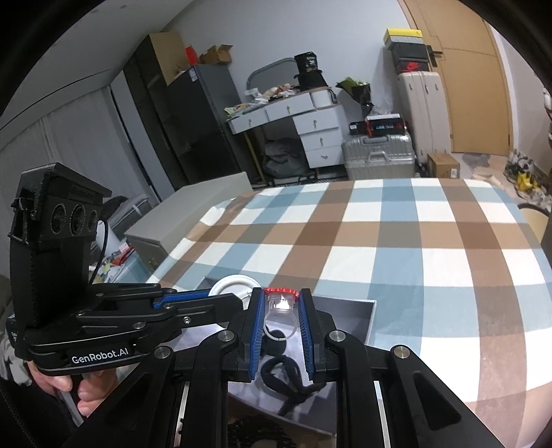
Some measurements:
The depth of pixel (144,165) is 255.7 cm.
The photo places pixel (390,92) at a depth of 132.7 cm.
The scene depth at pixel (115,264) is 78.0 cm.
A straight line from pixel (390,92) to pixel (213,194) would be 177.0 cm long.
Pixel (321,393) and pixel (289,222) sit about 29.9 cm from each other.
The depth of pixel (289,222) is 39.2 cm.
The estimated distance from pixel (115,264) to pixel (379,220) is 107.0 cm.
